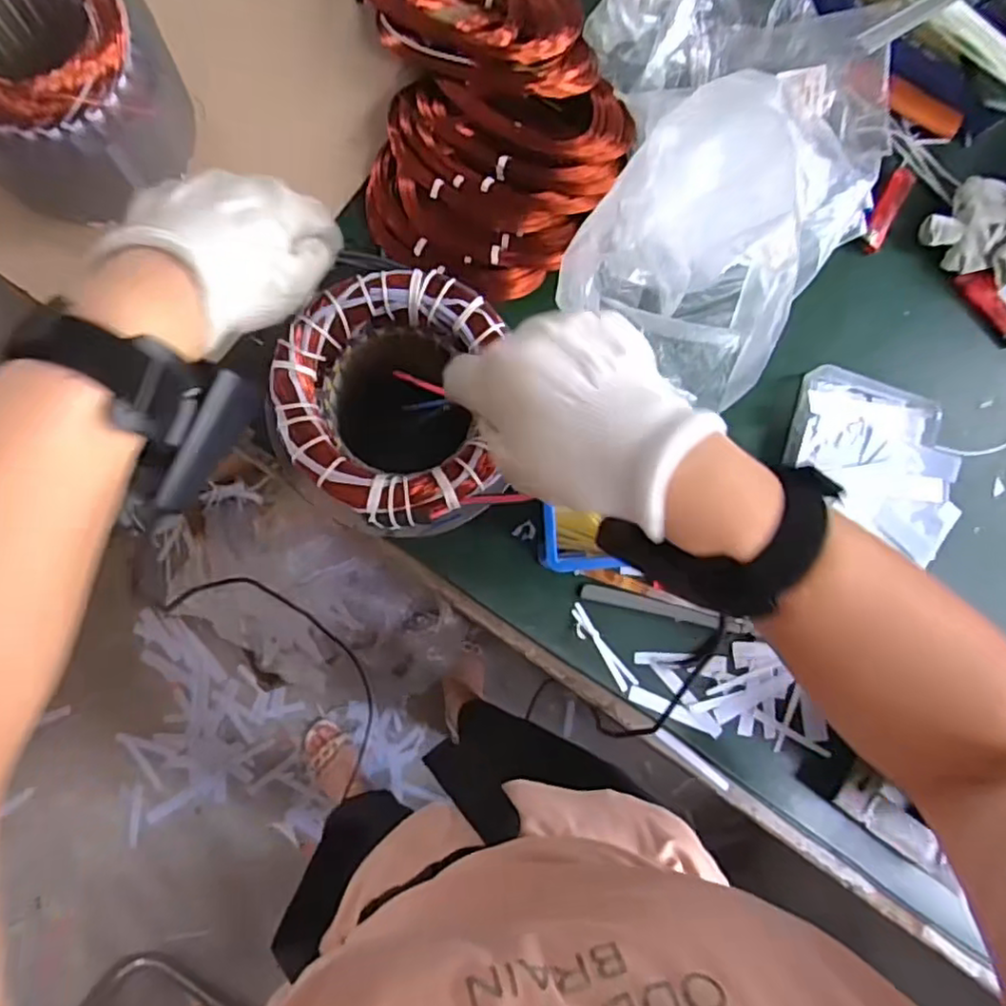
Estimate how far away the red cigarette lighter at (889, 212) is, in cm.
58.8
